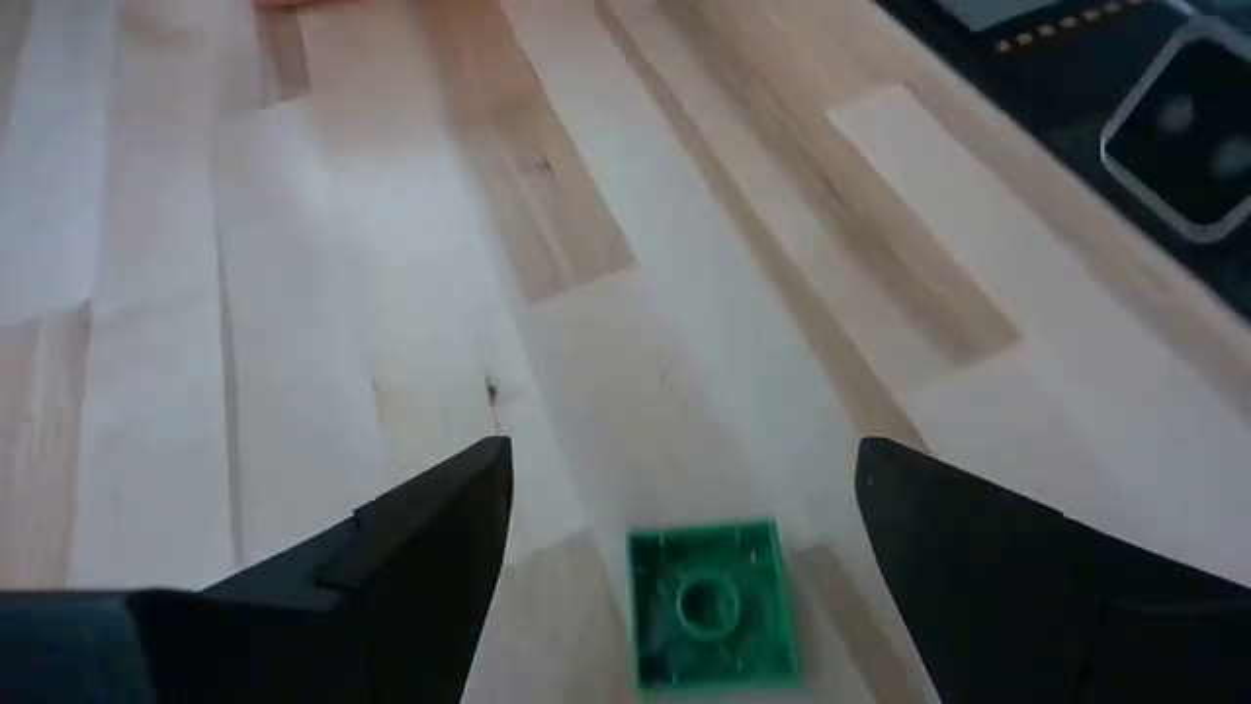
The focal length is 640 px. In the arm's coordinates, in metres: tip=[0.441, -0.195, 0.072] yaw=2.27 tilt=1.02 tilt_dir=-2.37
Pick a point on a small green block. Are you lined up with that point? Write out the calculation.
Small green block: pixel (714, 605)
Where the gripper would land if lowered straight down: (698, 546)
Offset right in the picture ≈ 0.002 m
Offset up in the picture ≈ -0.011 m
Picture right, in the arm's axes = (cos(yaw), sin(yaw)) = (cos(2.27), sin(2.27)) = (-0.644, 0.765)
Picture up, in the arm's axes = (-sin(yaw), cos(yaw)) = (-0.765, -0.644)
Move = offset right · picture right + offset up · picture up = 0.002 · (-0.644, 0.765) + (-0.011) · (-0.765, -0.644) = (0.007, 0.009) m
New position = tip + move = (0.441, -0.195) + (0.007, 0.009) = (0.448, -0.186) m
Distance to move = √(0.007² + 0.009²) = 0.011 m
Lined up (within 0.02 m)? 0.011 < 0.02, so yes
